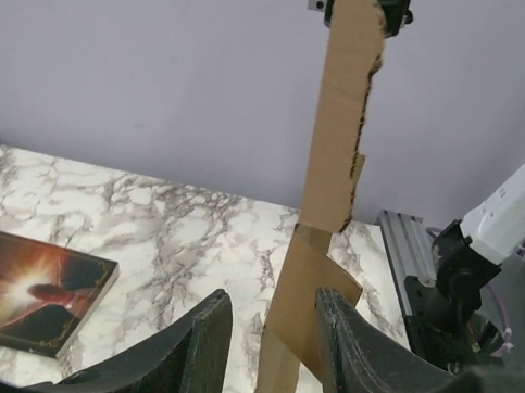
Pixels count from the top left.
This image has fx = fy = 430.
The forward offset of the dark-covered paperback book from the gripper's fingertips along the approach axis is 18 centimeters.
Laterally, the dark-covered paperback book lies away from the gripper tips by 30 centimeters left.
